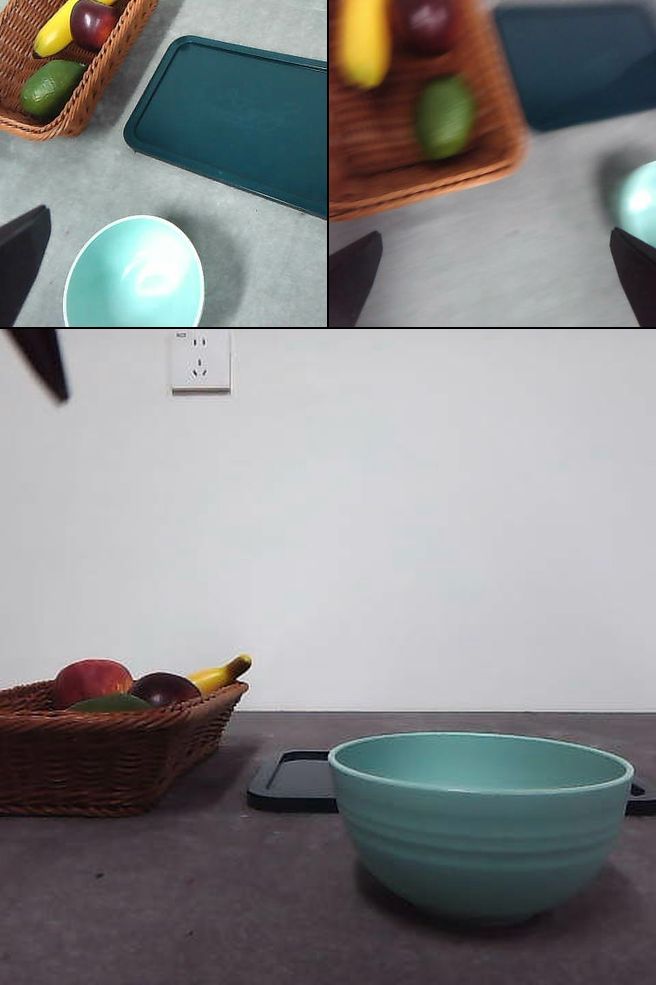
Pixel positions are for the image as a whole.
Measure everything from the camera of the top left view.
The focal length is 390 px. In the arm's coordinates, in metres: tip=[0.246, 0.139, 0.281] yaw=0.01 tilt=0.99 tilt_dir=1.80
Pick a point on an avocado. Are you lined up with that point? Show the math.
Avocado: at (50, 87)
Where the gripper would land if lowered straight down: (289, 321)
Error right in the image ≈ -0.226 m
Error up in the image ≈ 0.232 m
Image right, in the arm's axes = (cos(yaw), sin(yaw)) = (cos(0.01), sin(0.01)) = (1.000, 0.010)
Image up, in the arm's axes = (-sin(yaw), cos(yaw)) = (-0.010, 1.000)
Move = error right × image right + error up × image up = -0.226 × (1.000, 0.010) + 0.232 × (-0.010, 1.000) = (-0.228, 0.230) m
Target = tip + move = (0.246, 0.139) + (-0.228, 0.230) = (0.018, 0.369) m
Length of the move = √((-0.228)² + 0.230²) = 0.324 m
Lined up (within 0.02 m)? 0.324 ≥ 0.02, so no
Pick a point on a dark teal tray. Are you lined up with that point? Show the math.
Dark teal tray: at (262, 124)
Where the gripper would land if lowered straight down: (289, 321)
Error right in the image ≈ -0.002 m
Error up in the image ≈ 0.184 m
Image right, in the arm's axes = (cos(yaw), sin(yaw)) = (cos(0.01), sin(0.01)) = (1.000, 0.010)
Image up, in the arm's axes = (-sin(yaw), cos(yaw)) = (-0.010, 1.000)
Move = error right × image right + error up × image up = -0.002 × (1.000, 0.010) + 0.184 × (-0.010, 1.000) = (-0.004, 0.184) m
Target = tip + move = (0.246, 0.139) + (-0.004, 0.184) = (0.242, 0.323) m
Length of the move = √((-0.004)² + 0.184²) = 0.184 m
Lined up (within 0.02 m)? 0.184 ≥ 0.02, so no
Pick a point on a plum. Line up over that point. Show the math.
Plum: at (93, 22)
Where the gripper would land if lowered straight down: (289, 321)
Error right in the image ≈ -0.178 m
Error up in the image ≈ 0.310 m
Image right, in the arm's axes = (cos(yaw), sin(yaw)) = (cos(0.01), sin(0.01)) = (1.000, 0.010)
Image up, in the arm's axes = (-sin(yaw), cos(yaw)) = (-0.010, 1.000)
Move = error right × image right + error up × image up = -0.178 × (1.000, 0.010) + 0.310 × (-0.010, 1.000) = (-0.181, 0.308) m
Target = tip + move = (0.246, 0.139) + (-0.181, 0.308) = (0.065, 0.447) m
Length of the move = √((-0.181)² + 0.308²) = 0.357 m
Lined up already (within 0.02 m)? 0.357 ≥ 0.02, so no
